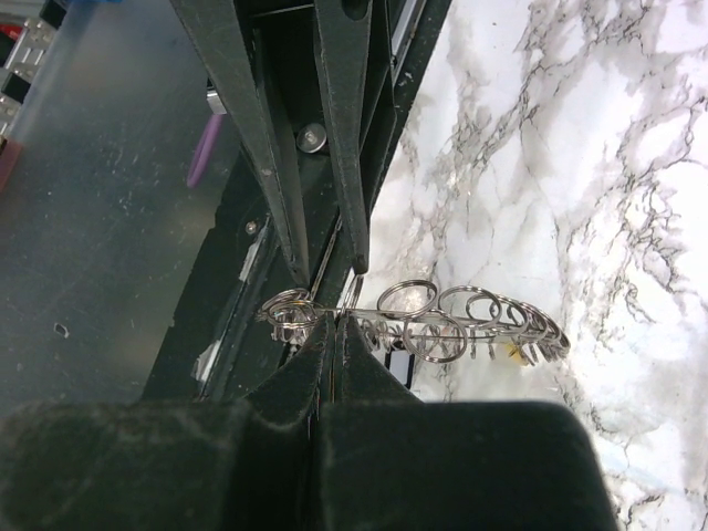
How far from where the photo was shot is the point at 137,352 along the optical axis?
0.417 metres

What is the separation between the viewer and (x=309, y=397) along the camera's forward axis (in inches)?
3.20

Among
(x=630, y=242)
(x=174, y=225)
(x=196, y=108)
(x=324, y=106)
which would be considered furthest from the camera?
(x=196, y=108)

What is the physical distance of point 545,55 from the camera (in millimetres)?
355

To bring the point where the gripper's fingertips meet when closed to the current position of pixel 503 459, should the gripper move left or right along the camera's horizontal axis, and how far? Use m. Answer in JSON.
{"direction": "right", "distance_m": 0.017}

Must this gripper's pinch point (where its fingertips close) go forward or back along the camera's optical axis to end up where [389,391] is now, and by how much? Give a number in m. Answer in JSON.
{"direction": "back", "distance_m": 0.064}

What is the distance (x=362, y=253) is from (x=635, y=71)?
1.039 feet

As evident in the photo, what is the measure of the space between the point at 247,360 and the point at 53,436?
36.0 cm

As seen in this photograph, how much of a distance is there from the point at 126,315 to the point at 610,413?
427 millimetres

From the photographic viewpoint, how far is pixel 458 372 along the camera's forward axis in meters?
0.318

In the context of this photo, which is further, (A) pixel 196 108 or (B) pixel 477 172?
(A) pixel 196 108

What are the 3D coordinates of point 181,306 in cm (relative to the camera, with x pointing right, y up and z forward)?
(-16.7, -3.7, 41.2)

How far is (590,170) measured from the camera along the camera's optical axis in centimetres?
32.2

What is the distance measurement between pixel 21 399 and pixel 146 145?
30.1 centimetres

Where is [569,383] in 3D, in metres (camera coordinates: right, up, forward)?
(0.144, -0.078, 0.293)

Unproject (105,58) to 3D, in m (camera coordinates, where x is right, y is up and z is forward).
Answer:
(-0.320, 0.267, 0.547)

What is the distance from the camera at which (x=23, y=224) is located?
1.704 feet

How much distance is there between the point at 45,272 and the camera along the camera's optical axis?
0.486 meters

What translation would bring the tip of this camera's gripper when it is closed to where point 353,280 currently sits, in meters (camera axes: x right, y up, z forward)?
(0.003, 0.009, 0.217)

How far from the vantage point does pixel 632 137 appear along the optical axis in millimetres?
318

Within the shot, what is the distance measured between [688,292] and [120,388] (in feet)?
1.559

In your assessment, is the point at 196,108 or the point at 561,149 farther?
the point at 196,108

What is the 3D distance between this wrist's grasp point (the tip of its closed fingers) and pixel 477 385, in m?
0.198

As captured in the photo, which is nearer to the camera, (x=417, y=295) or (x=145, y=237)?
(x=417, y=295)

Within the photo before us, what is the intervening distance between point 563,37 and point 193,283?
0.391 metres

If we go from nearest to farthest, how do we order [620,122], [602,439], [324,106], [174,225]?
[324,106] < [602,439] < [620,122] < [174,225]

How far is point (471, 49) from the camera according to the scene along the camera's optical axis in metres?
0.380
